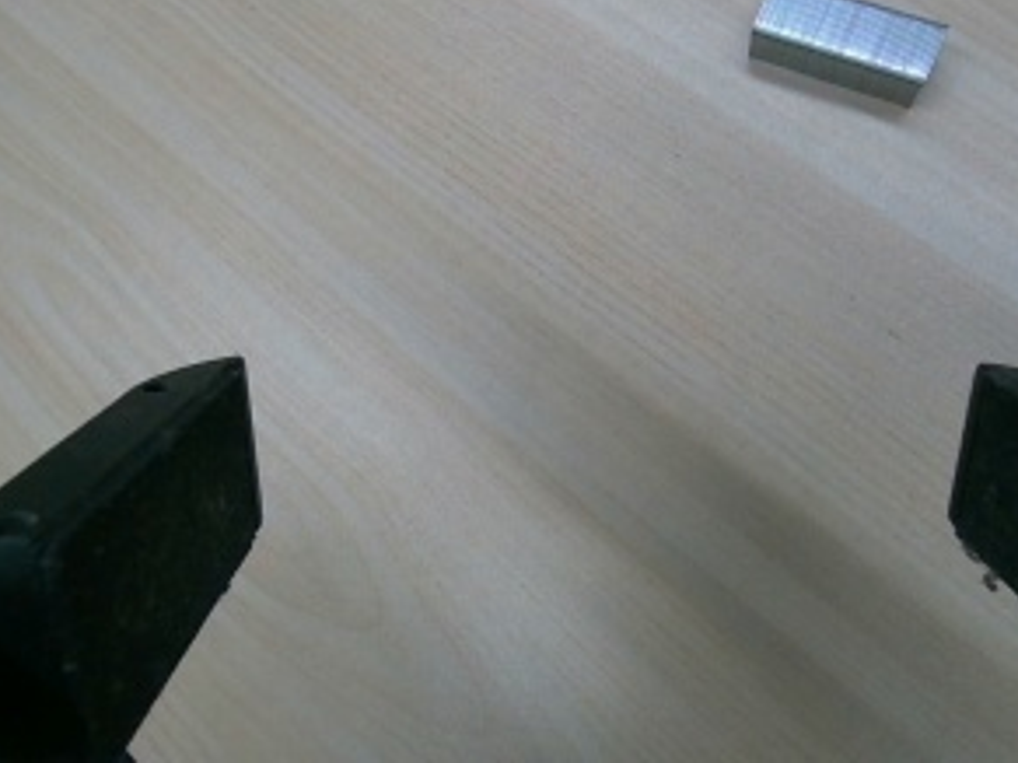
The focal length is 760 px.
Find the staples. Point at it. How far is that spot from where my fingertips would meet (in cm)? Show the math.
Where the fingertips would meet: at (597, 386), depth ~ 11.2 cm
Staples: at (848, 36), depth ~ 14.3 cm
Ahead = object depth - fingertip depth = 14.3 - 11.2 = 3.1 cm
Right of the fingertips ~ 5.0 cm
Down from the fingertips ~ -6.4 cm
Distance = sqrt(ahead**2 + right**2 + down**2) = sqrt(3.1**2 + 5.0**2 + (-6.4)**2) = 8.7 cm
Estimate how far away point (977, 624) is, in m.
0.133
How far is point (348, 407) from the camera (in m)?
0.167
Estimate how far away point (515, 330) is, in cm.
16.0
